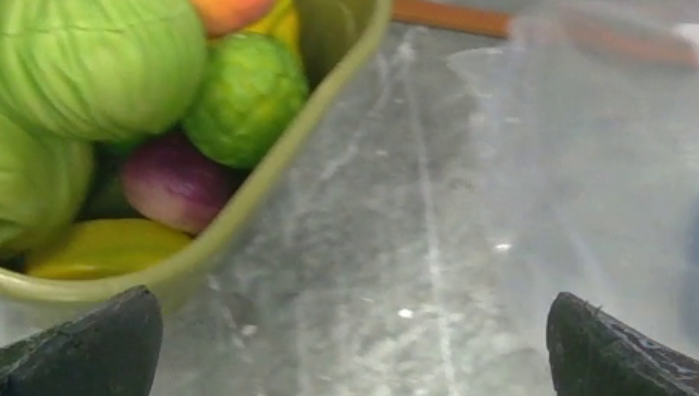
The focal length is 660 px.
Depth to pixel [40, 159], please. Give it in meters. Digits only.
0.336

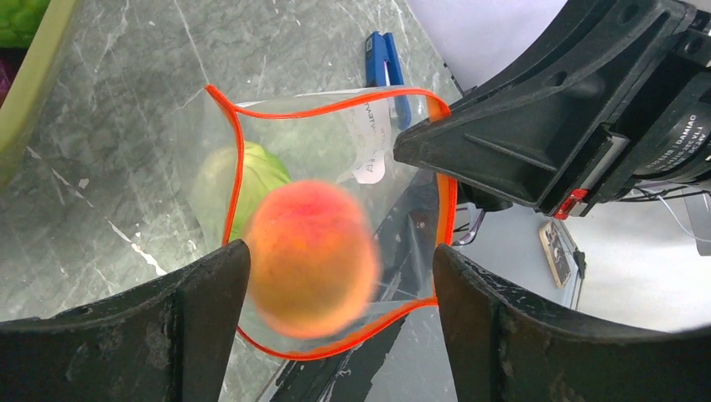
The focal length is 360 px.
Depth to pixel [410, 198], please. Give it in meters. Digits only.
0.217

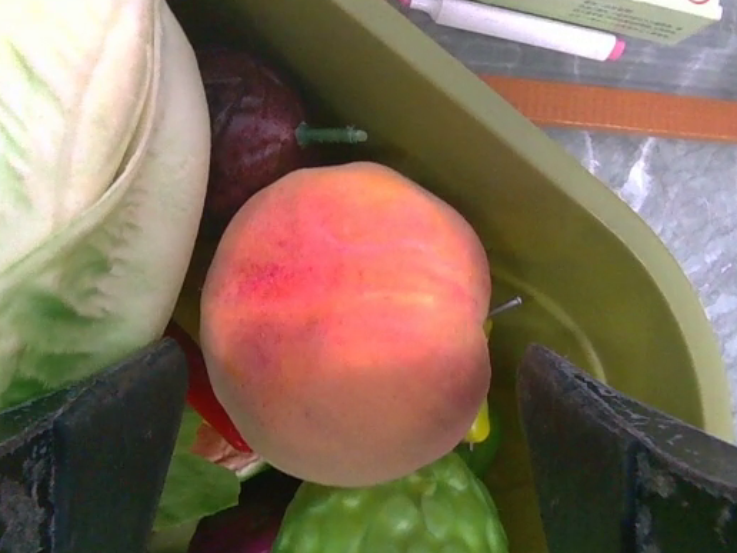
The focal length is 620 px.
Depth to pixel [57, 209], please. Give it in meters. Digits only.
0.103

